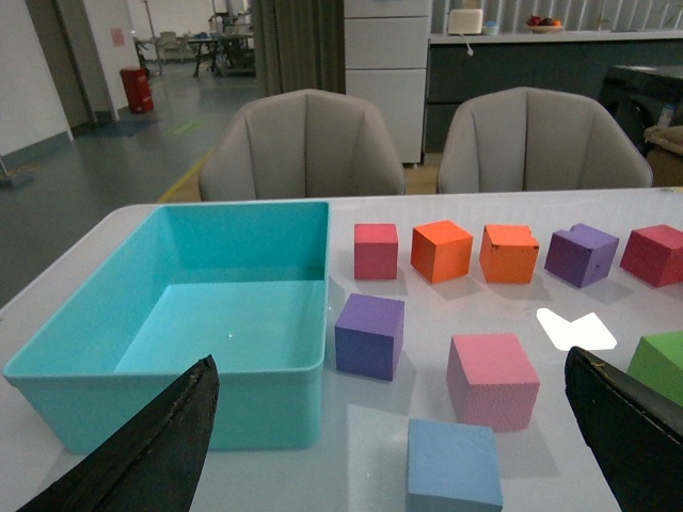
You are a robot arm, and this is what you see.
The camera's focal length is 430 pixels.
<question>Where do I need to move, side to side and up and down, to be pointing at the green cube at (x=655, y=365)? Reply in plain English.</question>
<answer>269 millimeters to the right and 196 millimeters down, then it's aligned.</answer>
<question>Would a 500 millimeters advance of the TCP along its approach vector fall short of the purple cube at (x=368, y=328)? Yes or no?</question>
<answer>No.</answer>
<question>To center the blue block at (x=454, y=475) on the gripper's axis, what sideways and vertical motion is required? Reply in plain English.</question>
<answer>Correction is 65 millimeters to the right and 189 millimeters down.</answer>
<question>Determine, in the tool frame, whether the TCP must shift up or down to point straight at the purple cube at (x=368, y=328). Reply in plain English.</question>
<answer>In the gripper frame, pointing straight at the purple cube at (x=368, y=328) requires the gripper to move down.</answer>
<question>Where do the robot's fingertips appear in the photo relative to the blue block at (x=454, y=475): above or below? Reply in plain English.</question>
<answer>In the photo, the robot's fingertips are above the blue block at (x=454, y=475).</answer>
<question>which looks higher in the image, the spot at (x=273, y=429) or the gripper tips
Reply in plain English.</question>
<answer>The gripper tips are higher in the image.</answer>
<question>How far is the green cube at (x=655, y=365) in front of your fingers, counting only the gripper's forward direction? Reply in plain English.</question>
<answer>Approximately 199 millimeters.</answer>
